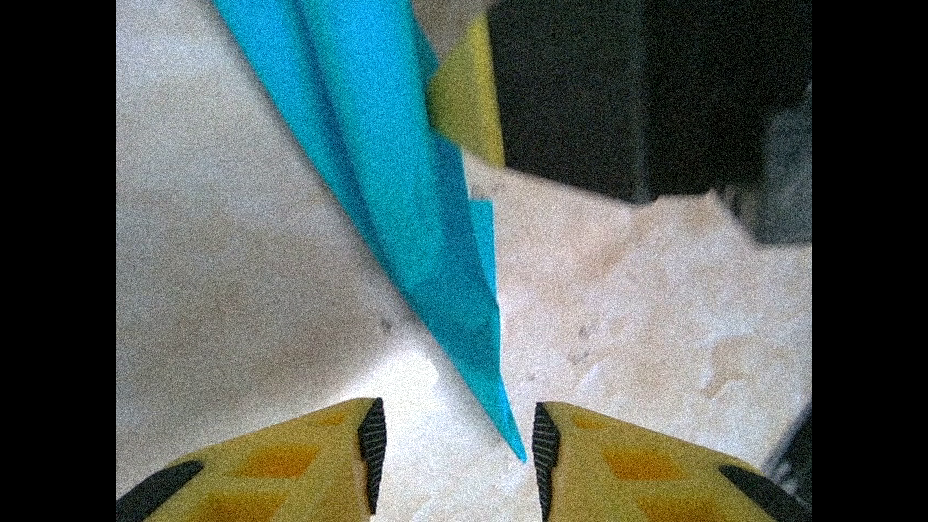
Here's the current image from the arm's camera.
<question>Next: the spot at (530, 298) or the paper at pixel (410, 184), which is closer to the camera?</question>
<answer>The paper at pixel (410, 184)</answer>
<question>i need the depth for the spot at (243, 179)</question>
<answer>11.3cm</answer>
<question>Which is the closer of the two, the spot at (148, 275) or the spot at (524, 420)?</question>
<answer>The spot at (148, 275)</answer>
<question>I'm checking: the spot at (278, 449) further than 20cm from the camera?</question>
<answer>No</answer>
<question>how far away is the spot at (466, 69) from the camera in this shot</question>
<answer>10.2cm</answer>
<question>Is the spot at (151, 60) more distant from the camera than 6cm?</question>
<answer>Yes</answer>
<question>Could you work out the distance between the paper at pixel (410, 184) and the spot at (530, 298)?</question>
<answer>6.6cm</answer>
